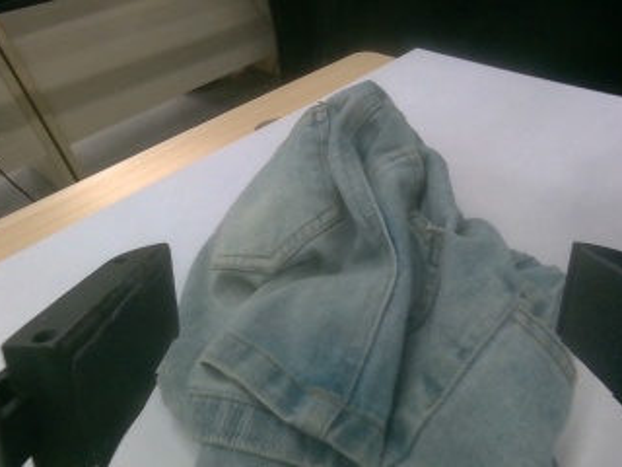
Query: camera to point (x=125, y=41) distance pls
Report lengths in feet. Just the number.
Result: 5
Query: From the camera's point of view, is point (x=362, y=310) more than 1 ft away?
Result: no
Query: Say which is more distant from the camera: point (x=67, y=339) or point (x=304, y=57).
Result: point (x=304, y=57)
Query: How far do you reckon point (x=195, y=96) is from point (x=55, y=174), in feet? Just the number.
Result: 2
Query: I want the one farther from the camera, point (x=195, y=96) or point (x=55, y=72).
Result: point (x=195, y=96)
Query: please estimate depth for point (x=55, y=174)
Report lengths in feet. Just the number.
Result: 5
